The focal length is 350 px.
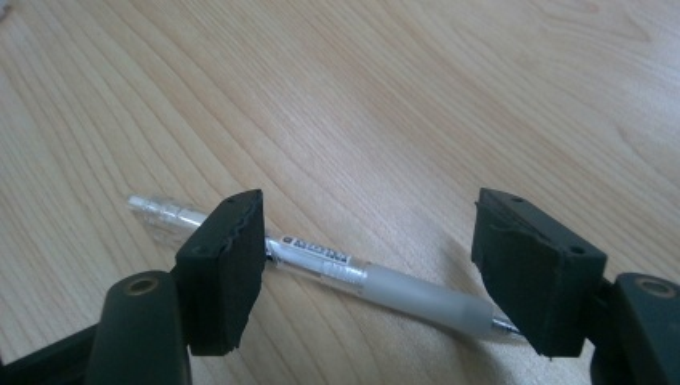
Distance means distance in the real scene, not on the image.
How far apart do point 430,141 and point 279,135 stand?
2.45 inches

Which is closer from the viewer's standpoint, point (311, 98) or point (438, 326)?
point (438, 326)

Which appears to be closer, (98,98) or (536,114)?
(536,114)

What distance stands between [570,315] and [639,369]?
1.8 cm

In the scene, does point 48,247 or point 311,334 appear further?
point 48,247

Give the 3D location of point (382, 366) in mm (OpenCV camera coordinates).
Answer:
(13, 54, 108)

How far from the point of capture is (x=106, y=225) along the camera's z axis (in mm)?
137

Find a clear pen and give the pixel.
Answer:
(353, 273)

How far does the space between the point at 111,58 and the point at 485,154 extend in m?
0.19

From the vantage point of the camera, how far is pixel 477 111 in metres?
0.14

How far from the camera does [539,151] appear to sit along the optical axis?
13.3 cm

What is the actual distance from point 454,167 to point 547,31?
8.5 cm

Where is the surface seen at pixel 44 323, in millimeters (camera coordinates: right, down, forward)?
(-105, 47, 123)

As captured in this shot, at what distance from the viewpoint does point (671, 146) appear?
129mm

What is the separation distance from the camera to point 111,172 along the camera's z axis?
0.485 ft

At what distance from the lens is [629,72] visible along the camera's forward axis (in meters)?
0.14

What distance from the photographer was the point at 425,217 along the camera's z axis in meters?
0.13

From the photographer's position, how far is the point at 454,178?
0.13 meters
